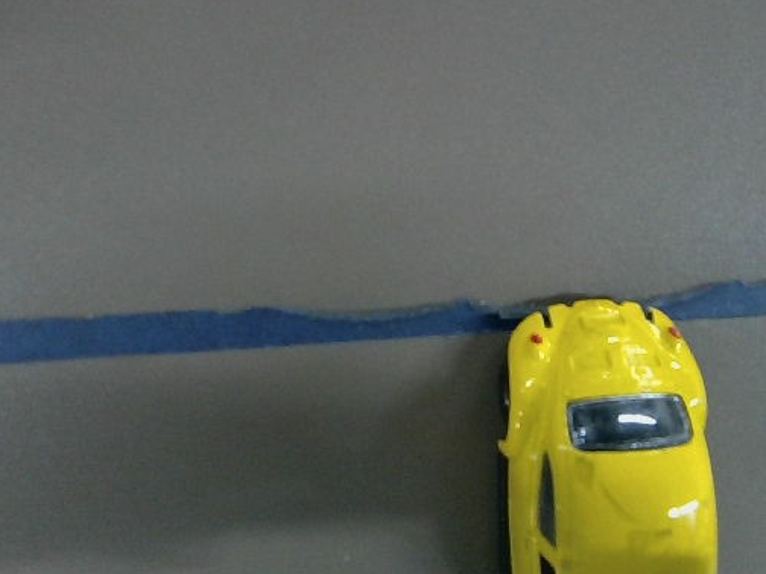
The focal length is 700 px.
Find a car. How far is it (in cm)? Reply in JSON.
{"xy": [607, 489], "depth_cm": 14.1}
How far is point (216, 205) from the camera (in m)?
0.16
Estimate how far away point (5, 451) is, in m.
0.16
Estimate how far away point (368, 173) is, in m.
0.17
